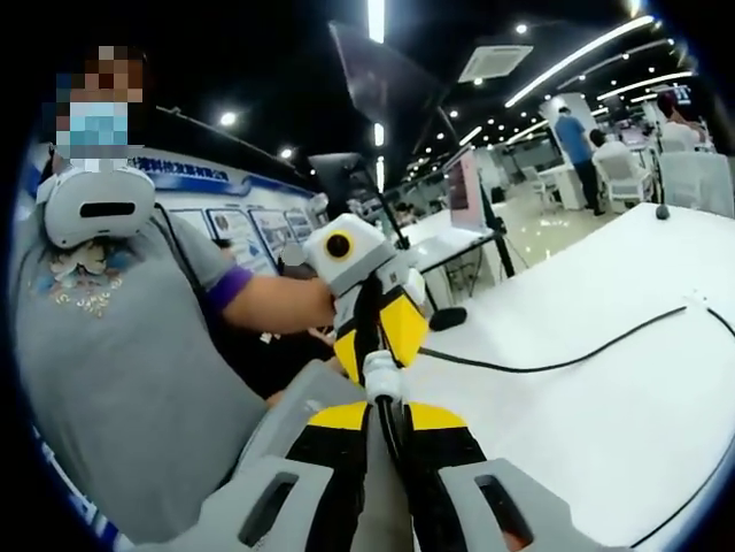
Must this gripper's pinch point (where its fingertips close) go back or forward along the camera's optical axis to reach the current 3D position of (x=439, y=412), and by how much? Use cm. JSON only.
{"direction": "back", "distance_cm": 3.1}

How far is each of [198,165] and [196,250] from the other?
215.7 centimetres

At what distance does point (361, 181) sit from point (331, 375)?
53.89 inches

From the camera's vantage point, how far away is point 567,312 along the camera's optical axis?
37.3 centimetres

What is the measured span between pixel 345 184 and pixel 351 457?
148.9 cm

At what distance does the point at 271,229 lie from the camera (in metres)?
2.676

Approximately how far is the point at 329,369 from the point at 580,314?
473mm

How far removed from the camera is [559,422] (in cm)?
20.5

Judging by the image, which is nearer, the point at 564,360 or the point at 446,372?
the point at 564,360

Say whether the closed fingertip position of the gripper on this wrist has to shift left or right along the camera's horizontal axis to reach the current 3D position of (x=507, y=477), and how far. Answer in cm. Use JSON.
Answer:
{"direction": "right", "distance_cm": 3.1}

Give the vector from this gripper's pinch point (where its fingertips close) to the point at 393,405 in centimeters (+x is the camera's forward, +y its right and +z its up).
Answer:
(-1.7, 0.3, 0.5)

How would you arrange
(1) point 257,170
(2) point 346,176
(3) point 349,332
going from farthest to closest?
(1) point 257,170, (2) point 346,176, (3) point 349,332

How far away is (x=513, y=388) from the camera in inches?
12.00

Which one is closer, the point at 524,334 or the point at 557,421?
the point at 557,421

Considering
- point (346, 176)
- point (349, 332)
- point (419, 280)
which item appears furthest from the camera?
point (346, 176)

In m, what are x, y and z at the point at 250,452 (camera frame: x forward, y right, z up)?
(0.195, -0.140, -0.182)

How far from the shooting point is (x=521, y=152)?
4.470m

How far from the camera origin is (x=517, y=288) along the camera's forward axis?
56.7 cm

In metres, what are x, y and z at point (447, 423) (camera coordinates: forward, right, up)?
(0.083, 0.027, -0.054)

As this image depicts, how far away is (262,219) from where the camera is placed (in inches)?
99.24

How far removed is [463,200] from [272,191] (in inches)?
121.45

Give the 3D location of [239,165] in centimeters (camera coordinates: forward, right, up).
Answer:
(227.9, -164.8, 144.8)

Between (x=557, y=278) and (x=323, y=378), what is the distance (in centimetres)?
57.9

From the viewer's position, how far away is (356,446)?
0.067 meters

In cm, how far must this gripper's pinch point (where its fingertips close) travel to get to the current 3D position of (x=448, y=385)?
31.0

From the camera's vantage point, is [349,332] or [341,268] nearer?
[349,332]

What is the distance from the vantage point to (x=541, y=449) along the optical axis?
189 mm
